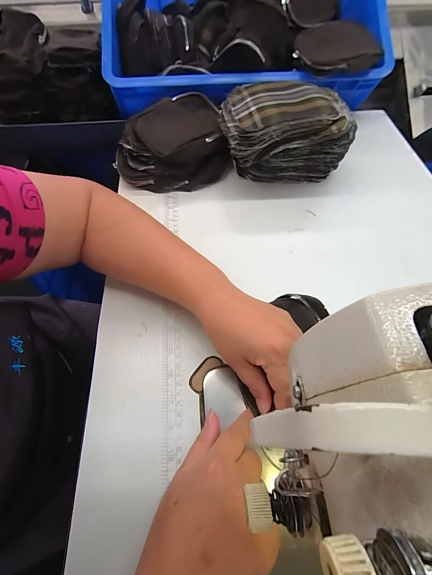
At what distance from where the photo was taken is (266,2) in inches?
18.95

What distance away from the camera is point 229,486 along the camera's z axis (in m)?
0.193

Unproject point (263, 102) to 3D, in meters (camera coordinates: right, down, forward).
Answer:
(0.066, -0.274, 0.398)

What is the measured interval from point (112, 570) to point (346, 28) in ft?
2.762

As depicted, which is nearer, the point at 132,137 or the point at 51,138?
the point at 132,137

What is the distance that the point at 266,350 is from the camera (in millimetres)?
238

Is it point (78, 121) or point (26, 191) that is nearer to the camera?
point (26, 191)

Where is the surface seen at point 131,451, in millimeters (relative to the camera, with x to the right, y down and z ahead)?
(-84, 160, 251)

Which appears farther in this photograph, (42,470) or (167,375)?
(42,470)

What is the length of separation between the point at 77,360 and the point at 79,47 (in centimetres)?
57.2

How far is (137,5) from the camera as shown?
0.510 meters

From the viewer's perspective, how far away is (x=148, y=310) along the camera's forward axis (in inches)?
12.83

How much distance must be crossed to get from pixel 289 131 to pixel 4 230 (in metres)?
0.360

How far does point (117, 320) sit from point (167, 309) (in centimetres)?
6.3

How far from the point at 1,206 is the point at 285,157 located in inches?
14.66

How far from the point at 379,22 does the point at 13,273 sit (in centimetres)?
82.5

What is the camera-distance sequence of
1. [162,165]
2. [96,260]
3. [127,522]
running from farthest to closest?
[162,165] > [96,260] > [127,522]

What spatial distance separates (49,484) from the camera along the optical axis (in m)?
0.337

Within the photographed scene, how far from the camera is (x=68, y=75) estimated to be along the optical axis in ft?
1.595

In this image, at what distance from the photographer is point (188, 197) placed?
1.425 feet

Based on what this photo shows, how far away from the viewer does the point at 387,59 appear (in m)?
0.494

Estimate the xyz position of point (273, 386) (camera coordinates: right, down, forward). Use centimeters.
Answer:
(5.0, 9.1, 24.6)

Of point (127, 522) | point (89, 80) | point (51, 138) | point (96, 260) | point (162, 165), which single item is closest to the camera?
point (127, 522)
